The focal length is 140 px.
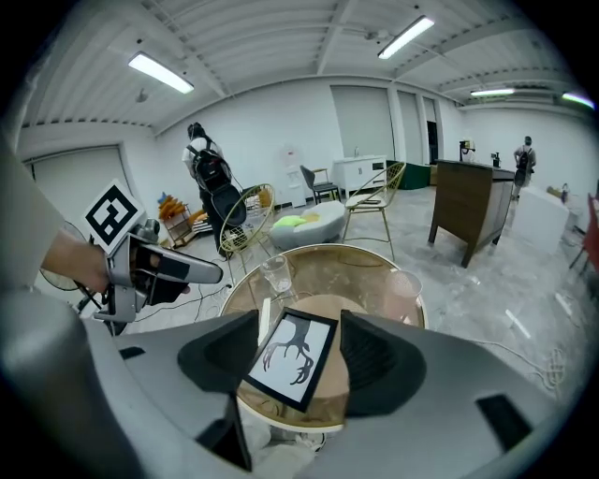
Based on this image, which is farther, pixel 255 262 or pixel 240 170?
pixel 240 170

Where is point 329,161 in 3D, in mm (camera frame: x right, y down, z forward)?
(678, -1766, 2729)

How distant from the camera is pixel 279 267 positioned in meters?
0.448

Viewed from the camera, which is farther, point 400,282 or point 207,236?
point 207,236

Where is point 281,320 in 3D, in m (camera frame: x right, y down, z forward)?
(-0.043, 0.194, 0.331)

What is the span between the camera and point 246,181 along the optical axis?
9.178ft

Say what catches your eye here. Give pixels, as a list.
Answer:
- clear tumbler (404, 284)

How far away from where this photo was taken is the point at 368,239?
1332mm

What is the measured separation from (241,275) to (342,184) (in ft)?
8.328

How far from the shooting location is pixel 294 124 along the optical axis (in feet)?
7.641

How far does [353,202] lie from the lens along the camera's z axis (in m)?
1.010

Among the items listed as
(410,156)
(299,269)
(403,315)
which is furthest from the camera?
(410,156)

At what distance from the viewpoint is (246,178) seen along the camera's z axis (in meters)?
2.763

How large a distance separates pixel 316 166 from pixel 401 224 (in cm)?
211.4

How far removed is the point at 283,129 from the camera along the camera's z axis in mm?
2360

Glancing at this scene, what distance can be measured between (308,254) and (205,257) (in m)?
1.827

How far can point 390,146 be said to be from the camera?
8.954 ft

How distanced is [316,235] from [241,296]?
0.822 metres
